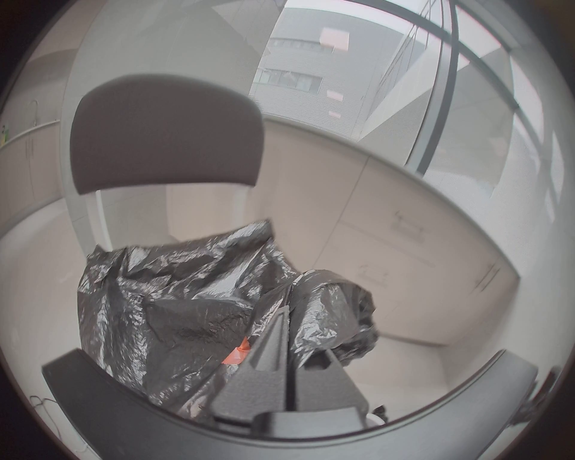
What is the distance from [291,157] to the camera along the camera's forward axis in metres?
0.45

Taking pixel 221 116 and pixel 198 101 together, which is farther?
pixel 221 116

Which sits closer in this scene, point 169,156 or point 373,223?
point 169,156

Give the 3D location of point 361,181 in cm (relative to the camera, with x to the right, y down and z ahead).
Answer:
(22.4, -14.7, 42.4)

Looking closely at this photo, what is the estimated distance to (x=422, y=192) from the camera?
0.38 metres

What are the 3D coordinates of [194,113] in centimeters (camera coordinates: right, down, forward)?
(-15.8, -20.2, 20.3)

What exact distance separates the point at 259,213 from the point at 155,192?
0.54m

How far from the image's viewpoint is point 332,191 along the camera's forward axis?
0.46 m

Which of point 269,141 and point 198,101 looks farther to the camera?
point 269,141

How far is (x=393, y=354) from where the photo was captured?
64.5 centimetres

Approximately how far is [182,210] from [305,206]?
1.974 ft

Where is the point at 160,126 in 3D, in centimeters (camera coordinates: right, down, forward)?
(-20.5, -17.1, 17.9)

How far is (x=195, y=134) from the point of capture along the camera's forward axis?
0.22 metres

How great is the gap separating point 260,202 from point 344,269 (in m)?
0.41

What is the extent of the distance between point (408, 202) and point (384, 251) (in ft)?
0.61

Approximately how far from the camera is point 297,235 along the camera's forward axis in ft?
1.84

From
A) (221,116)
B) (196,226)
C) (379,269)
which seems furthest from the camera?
(196,226)

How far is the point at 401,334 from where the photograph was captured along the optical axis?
0.64 metres

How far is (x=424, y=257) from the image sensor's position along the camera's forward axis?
45.2 cm

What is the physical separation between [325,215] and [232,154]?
34.0 centimetres

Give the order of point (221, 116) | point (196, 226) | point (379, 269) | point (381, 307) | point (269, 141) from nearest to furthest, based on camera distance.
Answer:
point (221, 116), point (269, 141), point (379, 269), point (381, 307), point (196, 226)

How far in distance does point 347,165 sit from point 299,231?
272mm

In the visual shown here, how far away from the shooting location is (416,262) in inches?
18.43
